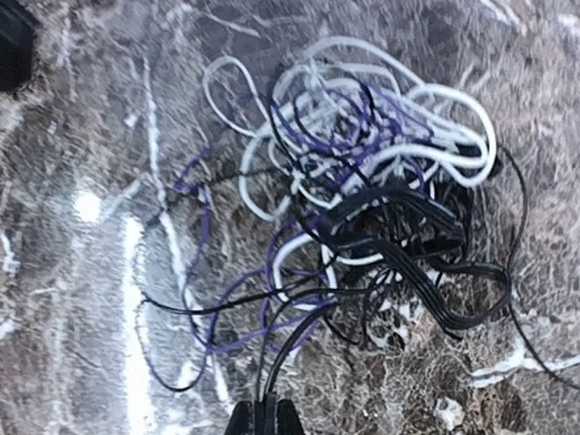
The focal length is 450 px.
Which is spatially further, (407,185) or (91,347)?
(91,347)

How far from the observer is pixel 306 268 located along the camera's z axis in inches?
8.69

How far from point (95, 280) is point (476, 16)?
27.9 cm

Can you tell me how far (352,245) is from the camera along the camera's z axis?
0.642 feet

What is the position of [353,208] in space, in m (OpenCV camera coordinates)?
(0.027, -0.004, 0.188)

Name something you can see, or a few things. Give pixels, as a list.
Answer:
- cables (360,170)

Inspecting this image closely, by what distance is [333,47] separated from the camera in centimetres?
25.4

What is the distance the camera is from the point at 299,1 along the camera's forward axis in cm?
26.7

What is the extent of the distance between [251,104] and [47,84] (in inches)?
6.06

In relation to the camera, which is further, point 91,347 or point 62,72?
point 62,72

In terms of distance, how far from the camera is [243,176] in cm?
23.8

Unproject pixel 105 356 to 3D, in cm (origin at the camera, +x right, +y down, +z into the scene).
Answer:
(-9.8, 7.6, 22.0)

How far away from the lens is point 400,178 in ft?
0.622

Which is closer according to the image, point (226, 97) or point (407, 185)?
point (407, 185)

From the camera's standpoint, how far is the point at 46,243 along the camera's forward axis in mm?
242

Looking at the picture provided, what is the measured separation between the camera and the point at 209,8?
27.5 centimetres

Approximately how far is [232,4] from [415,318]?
0.222 metres

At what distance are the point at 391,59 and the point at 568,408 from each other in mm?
214
